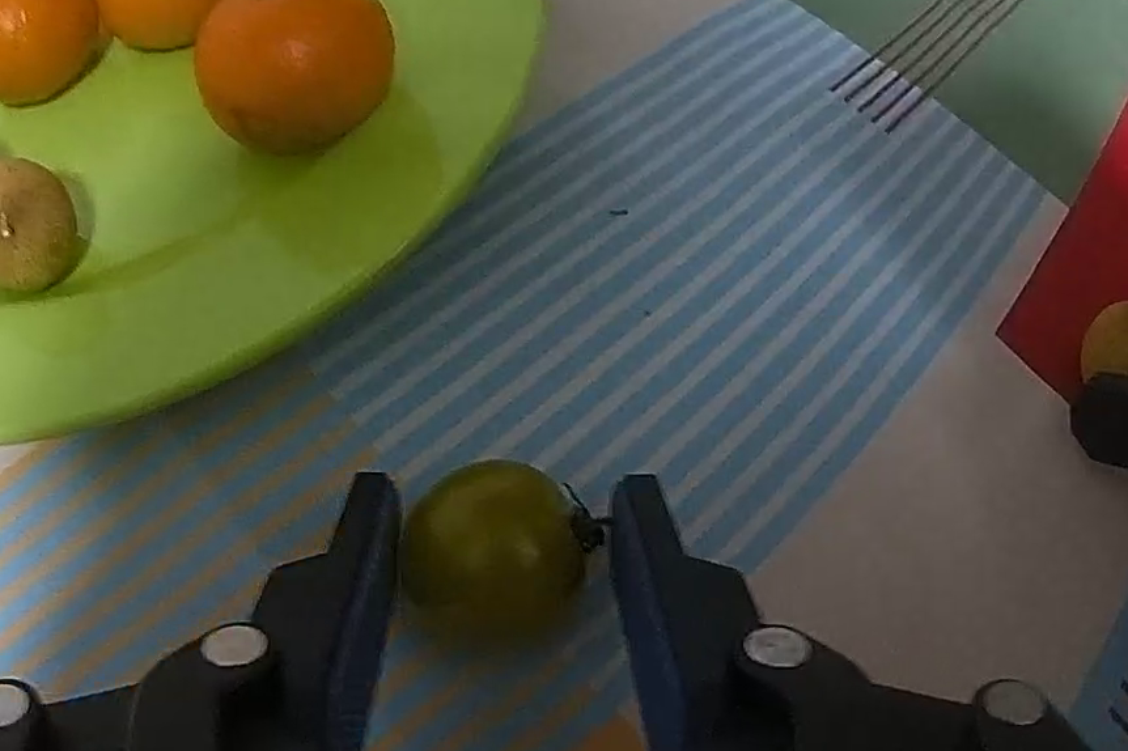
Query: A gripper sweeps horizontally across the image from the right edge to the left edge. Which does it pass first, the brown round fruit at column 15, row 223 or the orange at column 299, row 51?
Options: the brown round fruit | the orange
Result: the orange
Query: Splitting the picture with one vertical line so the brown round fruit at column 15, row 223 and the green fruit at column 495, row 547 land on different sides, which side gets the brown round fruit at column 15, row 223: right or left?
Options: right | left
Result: left
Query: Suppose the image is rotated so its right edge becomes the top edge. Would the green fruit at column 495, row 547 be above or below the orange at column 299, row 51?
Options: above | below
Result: above
